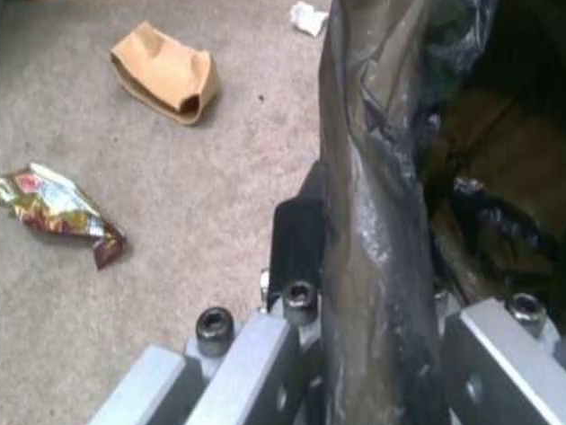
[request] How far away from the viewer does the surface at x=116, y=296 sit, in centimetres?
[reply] I'd say 50.8 cm.
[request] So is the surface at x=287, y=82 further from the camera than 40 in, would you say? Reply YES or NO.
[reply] NO
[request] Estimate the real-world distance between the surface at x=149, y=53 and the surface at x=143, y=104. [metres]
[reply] roughly 0.064 m
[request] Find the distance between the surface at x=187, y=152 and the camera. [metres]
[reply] Roughly 0.645 m from the viewpoint.
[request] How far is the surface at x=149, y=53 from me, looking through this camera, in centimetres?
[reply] I'd say 71.8 cm.
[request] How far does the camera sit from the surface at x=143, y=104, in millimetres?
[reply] It's roughly 715 mm from the lens.
